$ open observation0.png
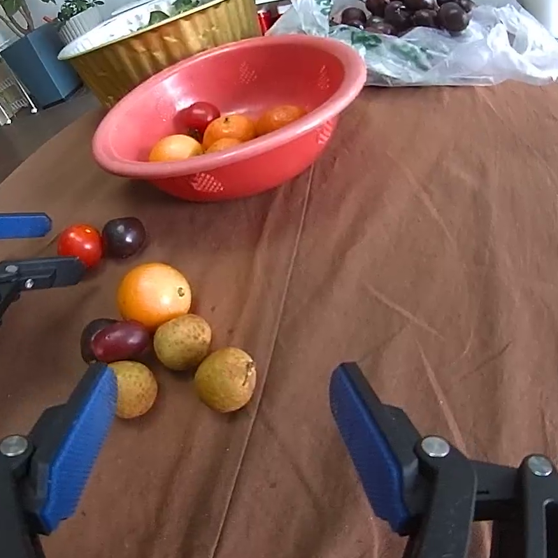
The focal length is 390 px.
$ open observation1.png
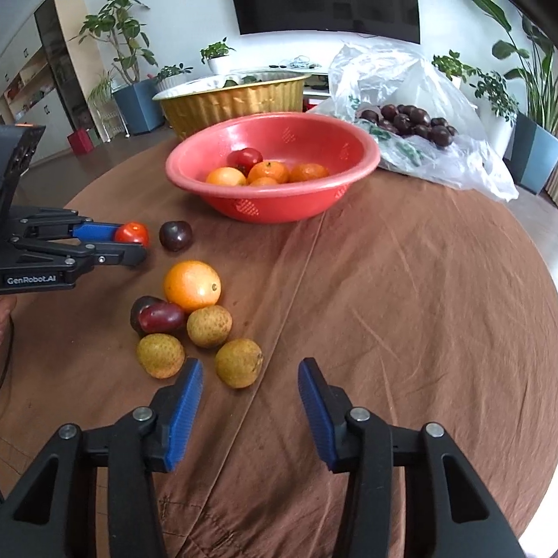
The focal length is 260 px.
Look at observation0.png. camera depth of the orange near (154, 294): 7.2 in
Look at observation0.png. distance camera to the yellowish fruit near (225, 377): 6.0 in
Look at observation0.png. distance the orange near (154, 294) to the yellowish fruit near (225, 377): 2.2 in
